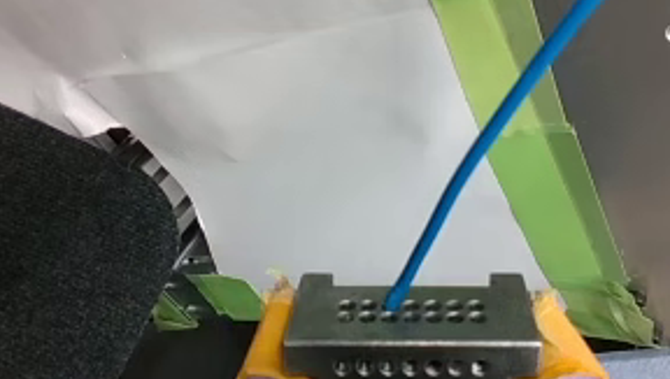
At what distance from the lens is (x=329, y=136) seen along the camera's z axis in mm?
365

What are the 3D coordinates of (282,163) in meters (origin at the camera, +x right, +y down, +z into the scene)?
(-0.030, -0.014, 0.404)

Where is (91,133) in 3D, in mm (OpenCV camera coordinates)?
(-160, -36, 483)

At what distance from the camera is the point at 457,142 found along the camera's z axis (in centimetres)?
32.1

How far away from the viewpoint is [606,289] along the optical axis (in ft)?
1.146

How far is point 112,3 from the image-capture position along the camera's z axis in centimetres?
37.9

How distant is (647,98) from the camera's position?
26.2 cm

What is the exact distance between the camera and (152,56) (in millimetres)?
396

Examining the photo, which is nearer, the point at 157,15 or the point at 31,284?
the point at 157,15

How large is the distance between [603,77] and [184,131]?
0.259m

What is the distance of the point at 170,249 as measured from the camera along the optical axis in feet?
1.581

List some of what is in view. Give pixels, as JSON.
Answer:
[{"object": "blue cable", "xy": [503, 119]}]

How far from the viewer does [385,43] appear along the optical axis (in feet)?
0.988

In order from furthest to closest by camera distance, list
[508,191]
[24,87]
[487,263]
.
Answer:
[24,87]
[487,263]
[508,191]

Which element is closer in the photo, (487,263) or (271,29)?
(271,29)

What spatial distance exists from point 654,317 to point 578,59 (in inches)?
6.32

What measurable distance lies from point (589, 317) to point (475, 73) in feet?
0.553

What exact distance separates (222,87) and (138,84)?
6.6 cm
